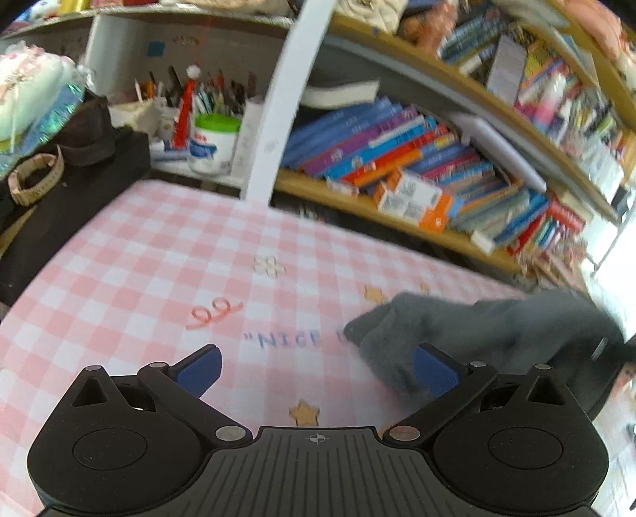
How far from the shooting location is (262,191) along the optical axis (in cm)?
44.7

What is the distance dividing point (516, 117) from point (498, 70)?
0.100 meters

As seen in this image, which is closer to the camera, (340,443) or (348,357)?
(340,443)

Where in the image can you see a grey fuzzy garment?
(469, 338)

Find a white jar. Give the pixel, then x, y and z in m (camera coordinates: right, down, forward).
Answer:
(212,143), at (-0.178, -0.221, 0.445)

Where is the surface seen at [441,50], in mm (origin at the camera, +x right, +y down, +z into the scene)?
(195, -355, 342)

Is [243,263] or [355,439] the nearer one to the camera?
[355,439]

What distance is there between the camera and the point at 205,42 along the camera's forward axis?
0.496 metres

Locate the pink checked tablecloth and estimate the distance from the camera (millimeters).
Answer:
(159, 259), 292 millimeters

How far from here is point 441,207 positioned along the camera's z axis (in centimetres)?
50.7

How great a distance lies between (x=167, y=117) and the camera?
483 mm

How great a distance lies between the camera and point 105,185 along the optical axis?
31.2 cm

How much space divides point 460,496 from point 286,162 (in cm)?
53.1

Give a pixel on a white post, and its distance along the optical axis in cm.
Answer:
[274,119], 38.0 cm

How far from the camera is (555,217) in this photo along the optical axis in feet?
1.971

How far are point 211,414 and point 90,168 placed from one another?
0.403m

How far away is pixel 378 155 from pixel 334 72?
0.818 ft

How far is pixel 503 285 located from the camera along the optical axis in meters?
0.578

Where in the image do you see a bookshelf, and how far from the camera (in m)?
(417,171), 0.522 m

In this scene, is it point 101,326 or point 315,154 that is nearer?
point 101,326

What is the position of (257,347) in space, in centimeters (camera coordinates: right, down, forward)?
(-5.3, 6.4, 25.3)

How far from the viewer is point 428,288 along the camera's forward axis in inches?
17.38
